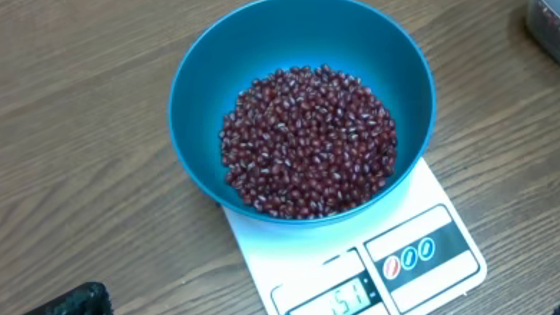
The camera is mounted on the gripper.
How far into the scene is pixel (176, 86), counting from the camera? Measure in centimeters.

30.8cm

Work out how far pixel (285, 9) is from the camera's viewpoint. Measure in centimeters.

33.4cm

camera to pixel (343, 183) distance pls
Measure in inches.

12.3in

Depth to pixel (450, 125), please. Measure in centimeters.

38.5cm

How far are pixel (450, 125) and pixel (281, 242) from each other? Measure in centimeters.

17.6cm

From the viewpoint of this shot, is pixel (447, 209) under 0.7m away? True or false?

true

